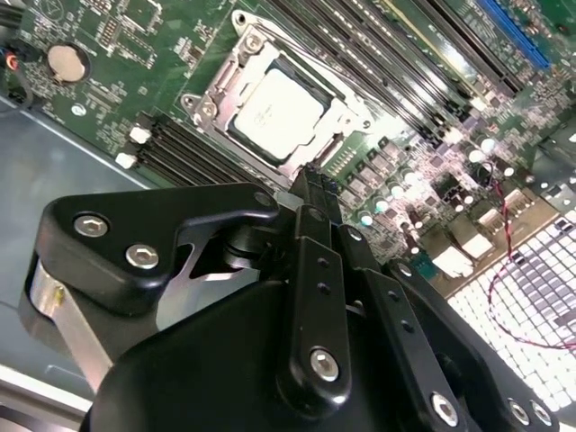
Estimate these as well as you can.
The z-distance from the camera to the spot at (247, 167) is twenty-four centimetres.
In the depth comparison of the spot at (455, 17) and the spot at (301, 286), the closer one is the spot at (301, 286).
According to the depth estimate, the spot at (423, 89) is twenty-one centimetres from the camera.
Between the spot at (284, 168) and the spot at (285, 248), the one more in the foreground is the spot at (285, 248).
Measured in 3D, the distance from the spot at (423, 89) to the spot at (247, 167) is twelve centimetres.
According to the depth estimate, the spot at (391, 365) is seven centimetres from the camera.
